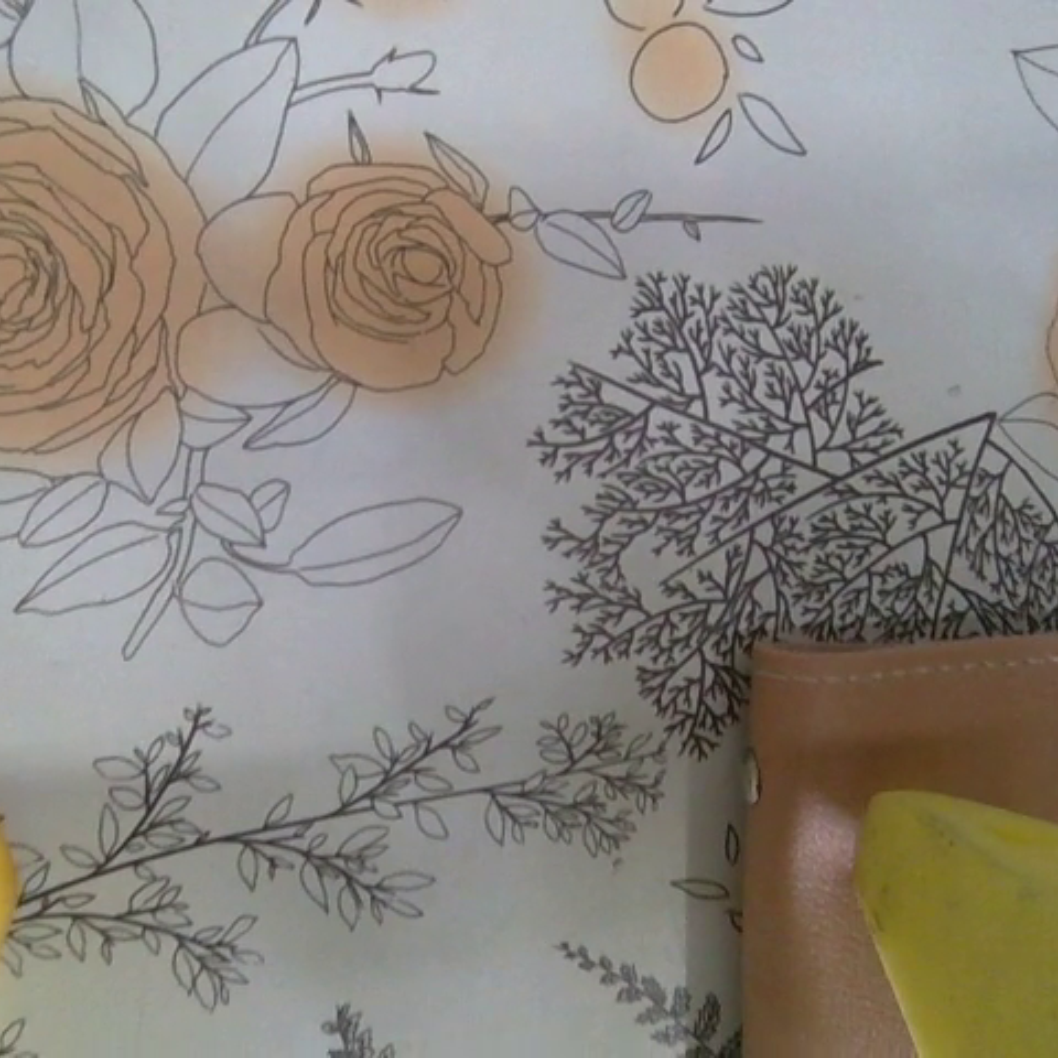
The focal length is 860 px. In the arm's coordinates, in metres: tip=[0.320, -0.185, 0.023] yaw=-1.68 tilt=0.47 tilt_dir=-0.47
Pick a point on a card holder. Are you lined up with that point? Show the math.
Card holder: pixel (1001, 721)
Where the gripper would land: (417, 818)
Error right in the image ≈ 0.069 m
Error up in the image ≈ 0.010 m
Image right, in the arm's axes = (cos(yaw), sin(yaw)) = (cos(-1.68), sin(-1.68)) = (-0.109, -0.994)
Image up, in the arm's axes = (-sin(yaw), cos(yaw)) = (0.994, -0.109)
Move = error right × image right + error up × image up = 0.069 × (-0.109, -0.994) + 0.010 × (0.994, -0.109) = (0.002, -0.070) m
Goal = tip + move = (0.320, -0.185) + (0.002, -0.070) = (0.322, -0.255) m
Length of the move = √(0.002² + (-0.070)²) = 0.070 m
Lined up (within 0.02 m)? 0.070 ≥ 0.02, so no
